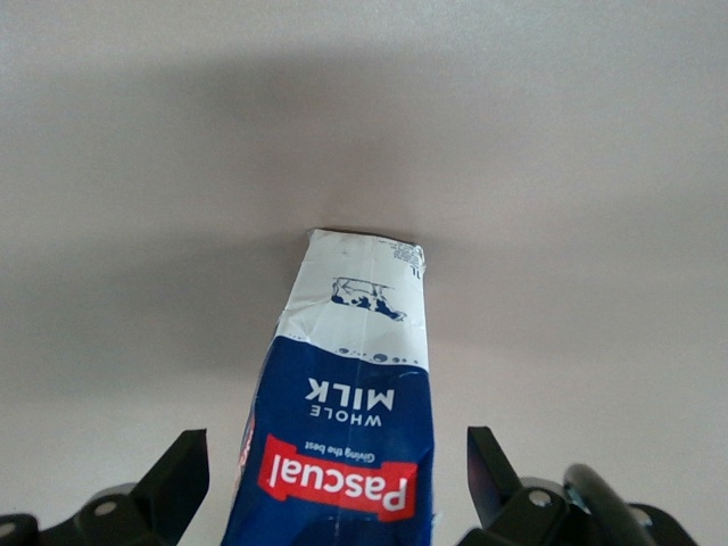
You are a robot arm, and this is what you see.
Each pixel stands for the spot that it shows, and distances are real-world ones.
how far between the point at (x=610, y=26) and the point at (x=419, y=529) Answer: It comes to 0.261 metres.
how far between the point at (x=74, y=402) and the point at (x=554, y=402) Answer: It comes to 0.398 metres.
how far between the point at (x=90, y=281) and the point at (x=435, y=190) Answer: It comes to 0.247 metres.
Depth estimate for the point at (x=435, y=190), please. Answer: Its depth is about 0.277 metres.
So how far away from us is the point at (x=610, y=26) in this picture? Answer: Close to 0.234 metres.
